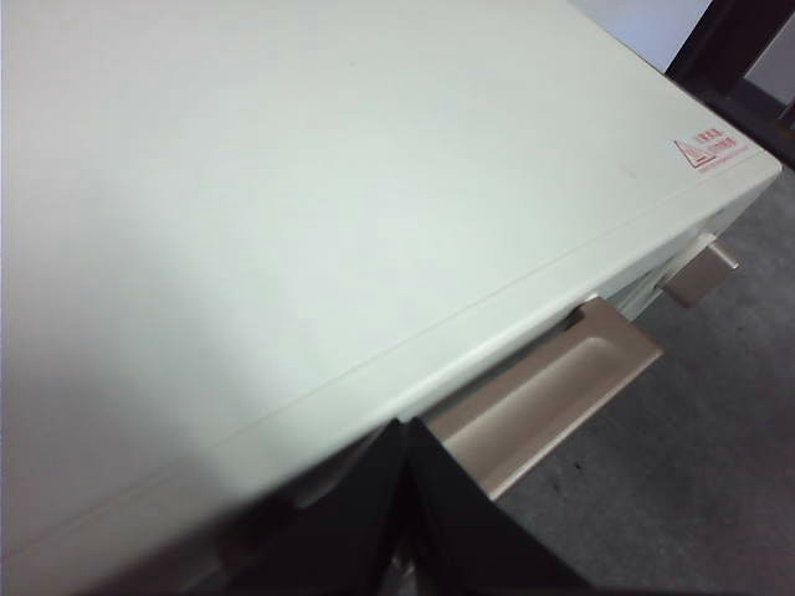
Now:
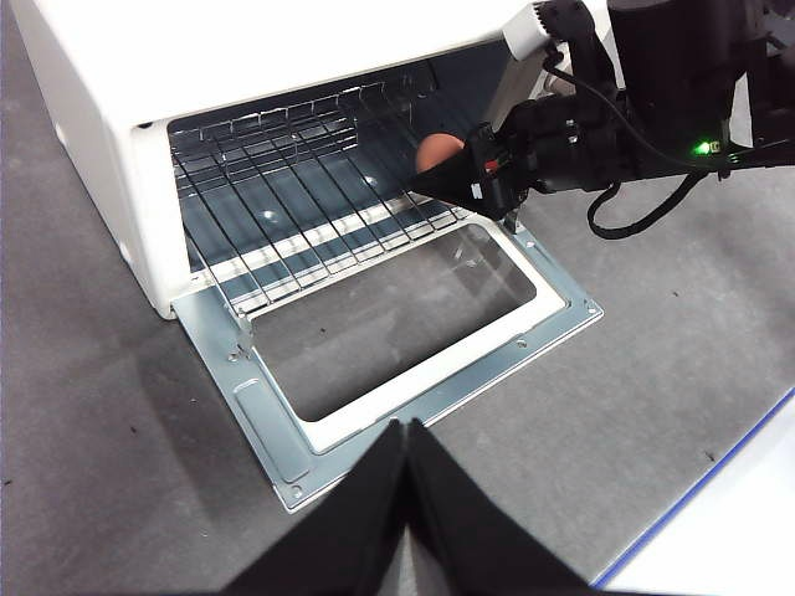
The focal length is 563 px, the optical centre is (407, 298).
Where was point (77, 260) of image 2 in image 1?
out of view
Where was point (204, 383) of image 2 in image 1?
out of view
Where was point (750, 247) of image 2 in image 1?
out of view
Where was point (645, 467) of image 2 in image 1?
out of view
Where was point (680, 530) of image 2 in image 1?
out of view
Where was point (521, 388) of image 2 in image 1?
out of view
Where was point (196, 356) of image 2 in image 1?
out of view
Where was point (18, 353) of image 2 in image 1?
out of view
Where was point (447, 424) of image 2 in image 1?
out of view
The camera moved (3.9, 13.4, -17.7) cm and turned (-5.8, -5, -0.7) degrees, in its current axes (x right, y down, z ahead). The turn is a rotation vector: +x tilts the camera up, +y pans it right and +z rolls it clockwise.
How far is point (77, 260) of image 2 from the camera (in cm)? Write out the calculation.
Match in image 1: out of view, so can't triangulate
Depth by eye ~ 43.2 cm
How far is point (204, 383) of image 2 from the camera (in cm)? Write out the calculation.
Match in image 1: out of view, so can't triangulate
Depth by eye ~ 40.3 cm
